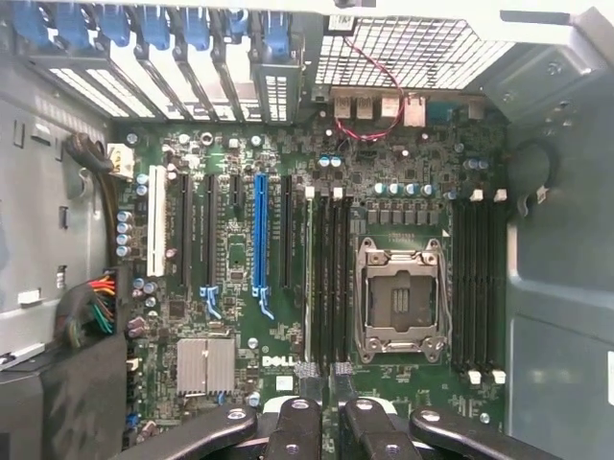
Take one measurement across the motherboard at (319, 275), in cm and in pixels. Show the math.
Physical size ≈ 26.3 cm
Opposite edges: (134, 282), (454, 270)
Size in the image = √((454 − 134)² + (282 − 270)²) = 320 px
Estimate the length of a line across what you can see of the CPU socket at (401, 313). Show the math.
Physical size ≈ 8.4 cm
Opposite edges: (401, 250), (401, 352)
Size in the image = 352 − 250 = 102 px
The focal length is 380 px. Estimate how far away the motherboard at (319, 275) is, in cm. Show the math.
Distance from the camera = focal length × physical size ÷ size in the image = 380 × 26.3 ÷ 320 = 31.2 cm
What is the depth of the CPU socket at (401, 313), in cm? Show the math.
Distance from the camera = focal length × physical size ÷ size in the image = 380 × 8.4 ÷ 102 = 31.3 cm
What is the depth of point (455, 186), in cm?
32.1
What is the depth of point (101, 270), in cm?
29.4
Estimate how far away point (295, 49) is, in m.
0.204
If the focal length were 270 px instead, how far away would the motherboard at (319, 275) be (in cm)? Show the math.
Distance from the camera = focal length × physical size ÷ size in the image = 270 × 26.3 ÷ 320 = 22.2 cm
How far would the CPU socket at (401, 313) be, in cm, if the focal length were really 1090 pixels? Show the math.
Distance from the camera = focal length × physical size ÷ size in the image = 1090 × 8.4 ÷ 102 = 89.8 cm
